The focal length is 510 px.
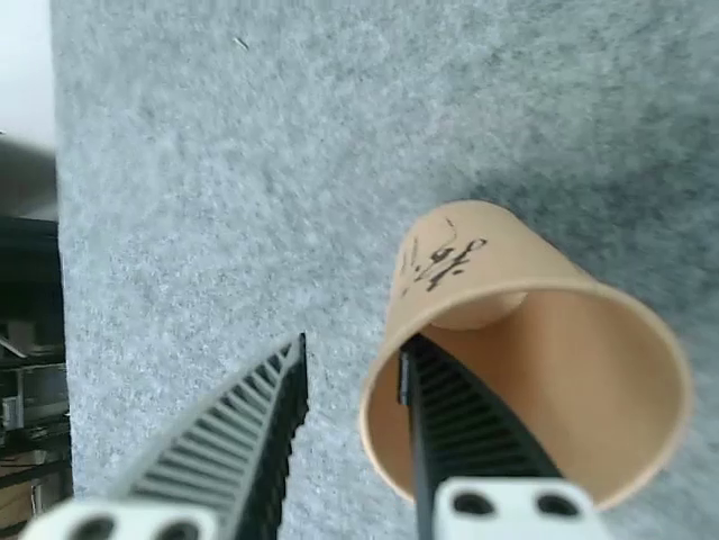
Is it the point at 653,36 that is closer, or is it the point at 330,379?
the point at 653,36

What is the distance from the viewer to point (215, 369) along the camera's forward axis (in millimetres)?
282

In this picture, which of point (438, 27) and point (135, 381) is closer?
point (438, 27)

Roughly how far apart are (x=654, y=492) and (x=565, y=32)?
16.7cm

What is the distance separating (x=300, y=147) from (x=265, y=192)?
0.03 metres

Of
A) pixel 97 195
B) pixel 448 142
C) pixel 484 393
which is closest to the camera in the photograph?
pixel 484 393

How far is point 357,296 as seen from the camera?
234 millimetres

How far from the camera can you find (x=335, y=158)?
24.7 cm

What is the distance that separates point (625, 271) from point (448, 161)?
0.265ft

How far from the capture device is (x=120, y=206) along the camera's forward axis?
0.34 meters

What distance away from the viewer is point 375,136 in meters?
0.23

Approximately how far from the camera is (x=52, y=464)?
166.2 cm

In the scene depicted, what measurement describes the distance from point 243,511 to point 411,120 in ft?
0.61

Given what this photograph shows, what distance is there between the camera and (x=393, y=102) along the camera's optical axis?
23.1 centimetres

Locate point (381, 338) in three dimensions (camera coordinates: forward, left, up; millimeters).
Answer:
(226, -11, -30)

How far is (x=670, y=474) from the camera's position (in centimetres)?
16.5

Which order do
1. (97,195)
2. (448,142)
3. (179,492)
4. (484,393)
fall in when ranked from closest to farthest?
(179,492) < (484,393) < (448,142) < (97,195)

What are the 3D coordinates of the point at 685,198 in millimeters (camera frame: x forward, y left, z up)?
(169, -109, 24)

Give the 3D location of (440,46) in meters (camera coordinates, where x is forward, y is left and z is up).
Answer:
(0.221, -0.036, 0.097)

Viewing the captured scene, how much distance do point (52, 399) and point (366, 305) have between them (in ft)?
6.36

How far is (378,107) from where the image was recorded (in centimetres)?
23.6

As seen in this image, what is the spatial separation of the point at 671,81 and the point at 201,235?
9.30 inches

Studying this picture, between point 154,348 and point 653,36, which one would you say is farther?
point 154,348
